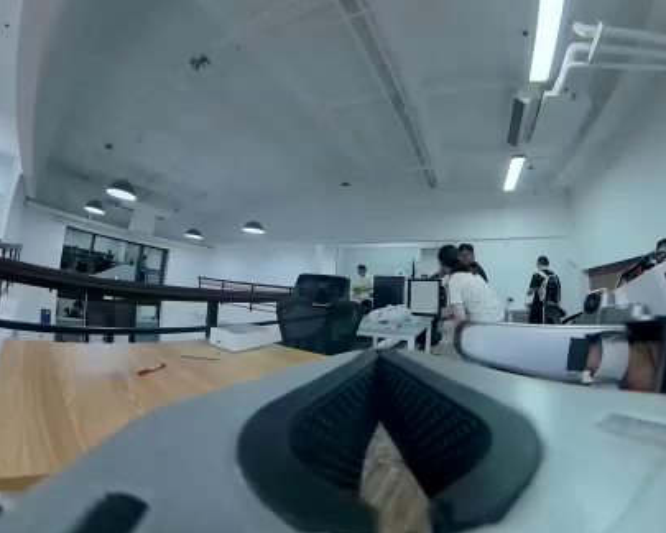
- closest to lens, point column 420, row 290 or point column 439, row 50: Point column 439, row 50
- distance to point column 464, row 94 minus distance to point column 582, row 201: -0.72 metres
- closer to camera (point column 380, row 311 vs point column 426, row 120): Point column 380, row 311
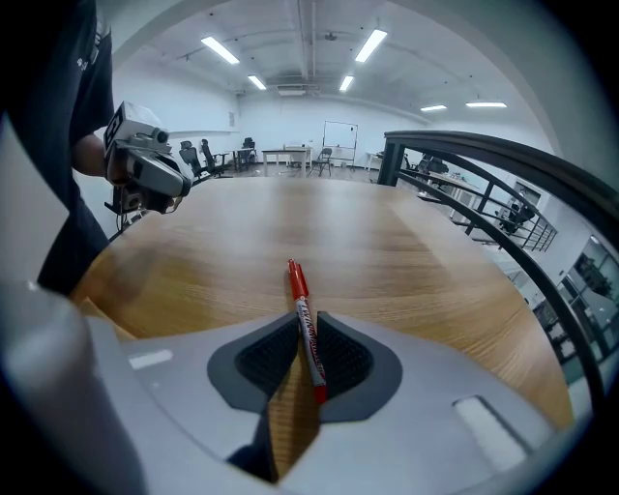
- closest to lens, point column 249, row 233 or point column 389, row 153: Point column 249, row 233
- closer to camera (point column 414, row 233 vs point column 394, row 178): Point column 414, row 233
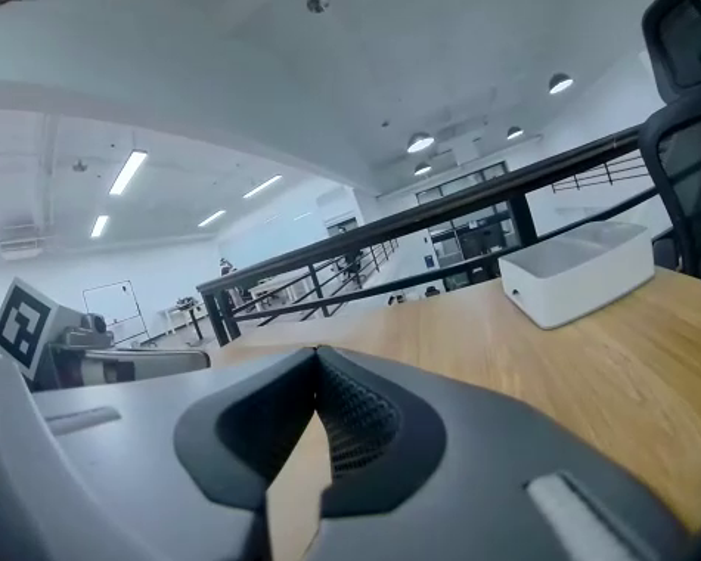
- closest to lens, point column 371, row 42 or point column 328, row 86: Point column 371, row 42
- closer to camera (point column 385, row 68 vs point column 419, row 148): Point column 385, row 68
